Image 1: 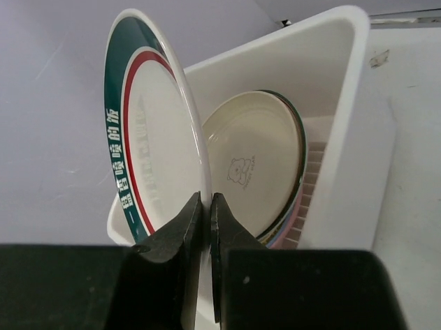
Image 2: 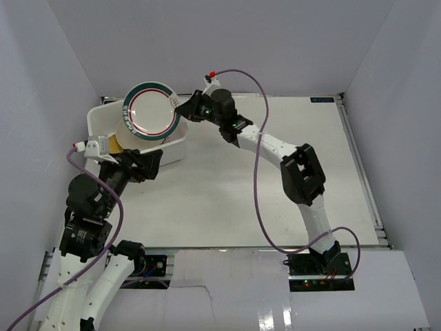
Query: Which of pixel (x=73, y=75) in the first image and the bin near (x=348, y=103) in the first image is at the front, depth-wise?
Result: the bin near (x=348, y=103) in the first image
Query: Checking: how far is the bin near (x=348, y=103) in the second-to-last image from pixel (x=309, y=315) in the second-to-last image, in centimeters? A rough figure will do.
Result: about 19 centimeters
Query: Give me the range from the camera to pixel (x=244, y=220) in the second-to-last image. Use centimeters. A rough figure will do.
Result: about 31 centimeters
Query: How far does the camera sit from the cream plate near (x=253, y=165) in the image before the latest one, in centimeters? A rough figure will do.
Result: about 32 centimeters
